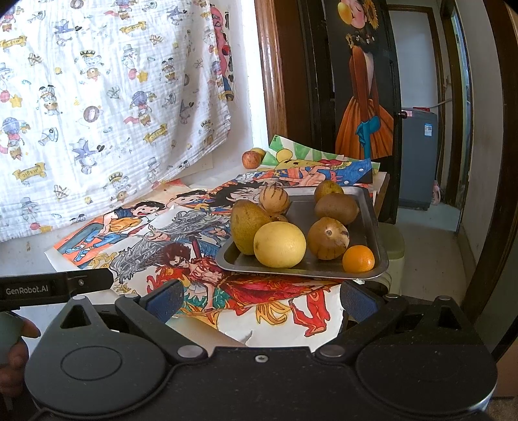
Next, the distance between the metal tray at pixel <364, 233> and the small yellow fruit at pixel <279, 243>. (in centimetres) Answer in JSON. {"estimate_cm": 14.7}
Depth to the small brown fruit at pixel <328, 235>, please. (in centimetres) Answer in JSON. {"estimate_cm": 26.7}
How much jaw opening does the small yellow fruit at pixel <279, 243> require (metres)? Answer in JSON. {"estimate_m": 0.057}
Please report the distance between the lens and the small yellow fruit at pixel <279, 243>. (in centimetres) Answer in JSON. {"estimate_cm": 25.3}
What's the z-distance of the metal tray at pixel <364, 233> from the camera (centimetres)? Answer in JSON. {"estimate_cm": 32.6}
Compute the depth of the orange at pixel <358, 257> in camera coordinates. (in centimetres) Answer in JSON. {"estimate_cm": 23.6}
